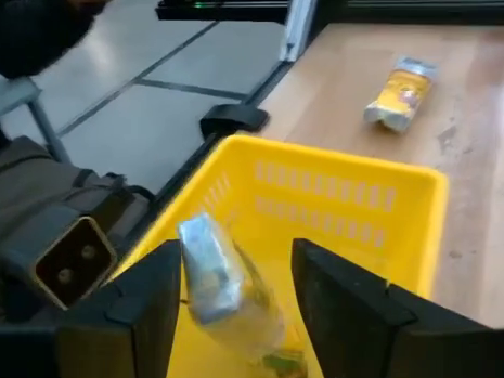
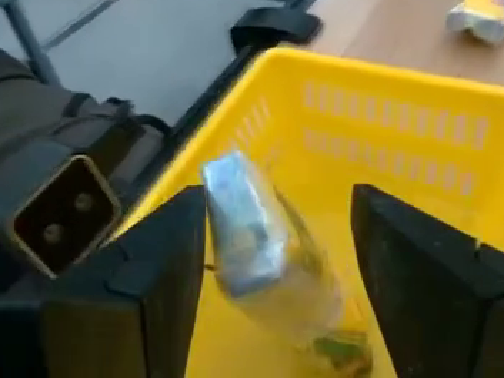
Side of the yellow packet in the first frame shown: right.
